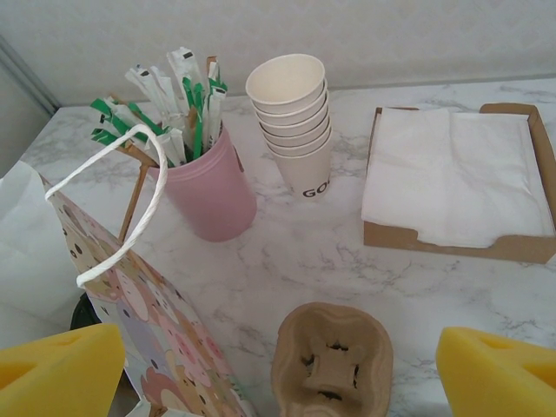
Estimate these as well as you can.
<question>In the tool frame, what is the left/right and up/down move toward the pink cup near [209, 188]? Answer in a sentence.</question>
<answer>Move 8.5cm left and 8.4cm down.</answer>
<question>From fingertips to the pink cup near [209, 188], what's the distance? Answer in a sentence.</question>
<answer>Distance is 33.6cm.</answer>
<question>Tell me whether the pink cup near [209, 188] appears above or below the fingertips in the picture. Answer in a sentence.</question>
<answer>The pink cup near [209, 188] appears above the fingertips in the picture.</answer>
